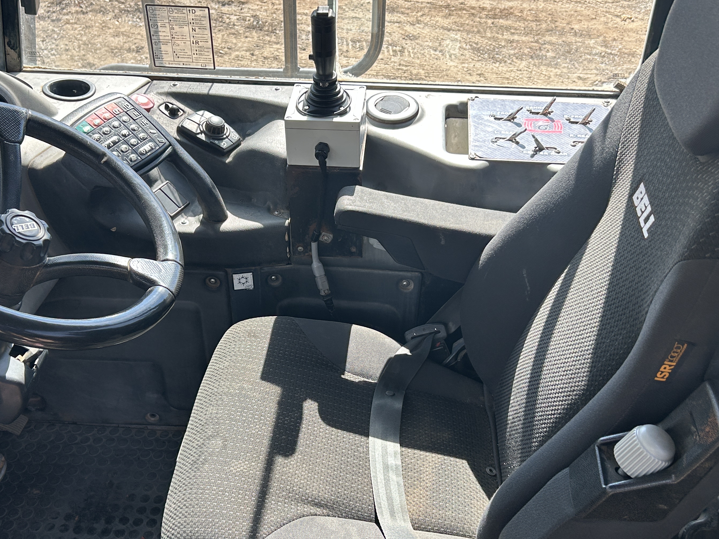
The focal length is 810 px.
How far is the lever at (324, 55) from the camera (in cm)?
139.6
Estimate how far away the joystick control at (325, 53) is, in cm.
128.5
